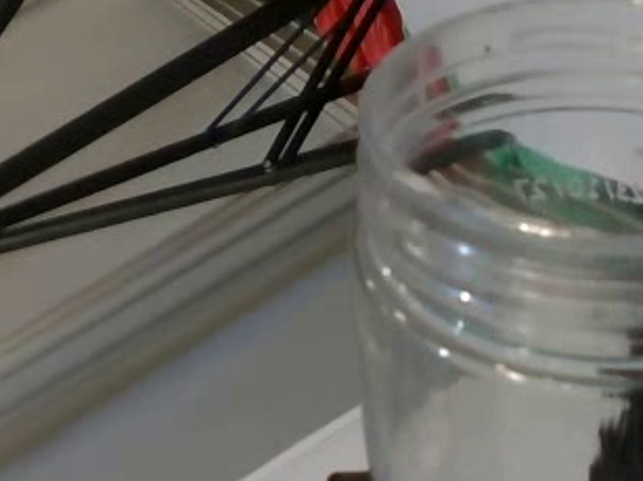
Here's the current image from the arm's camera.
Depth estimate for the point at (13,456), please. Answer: Roughly 1.106 m.
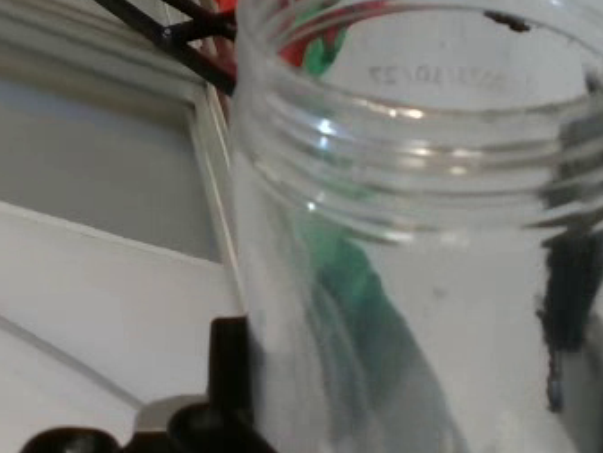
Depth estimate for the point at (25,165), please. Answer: Roughly 0.986 m.
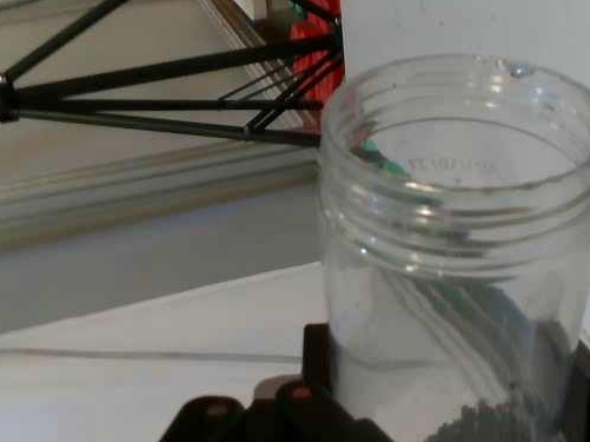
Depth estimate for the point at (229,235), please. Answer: Roughly 1.036 m.
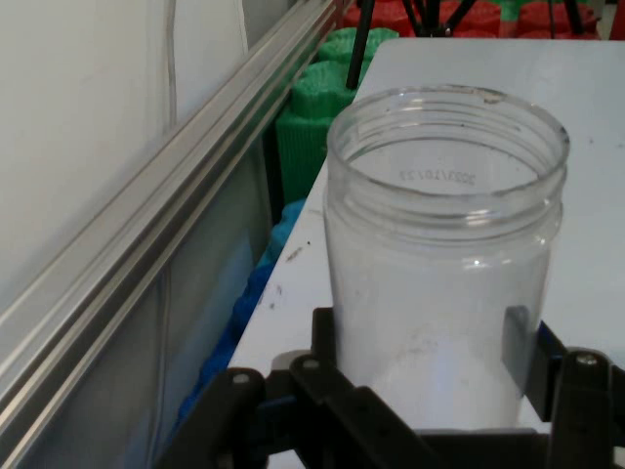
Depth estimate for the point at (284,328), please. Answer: Roughly 0.364 m.
